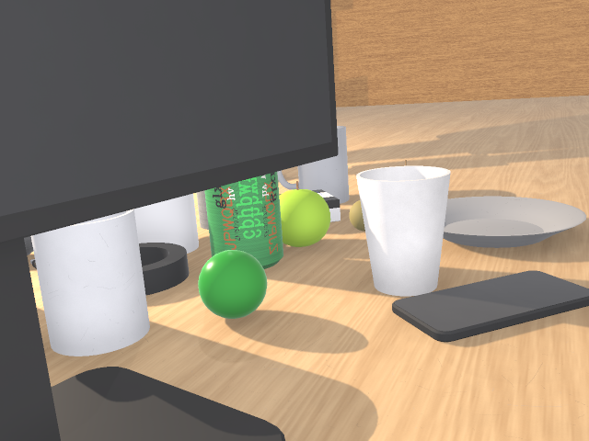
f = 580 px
The distance from the camera to the cup at <404, 226> exceeds that to the point at <127, 206> by 18.5 centimeters.
The depth of the mug at <92, 285> is 42.3 centimeters.
From where the picture was taken, the plate at <506, 220> is about 71.5 centimeters away.
Comparing the point at <226, 178> and the point at <44, 223>, the smaller distance from the camera belongs to the point at <44, 223>.
The distance between the lens and the phone at <490, 304> is 45.6 centimeters.
From where the picture was taken, the point at <95, 121> is about 28.0 centimeters away.
Between the point at <51, 317> and the point at <447, 284>, the one that lies farther from the camera is the point at <447, 284>.
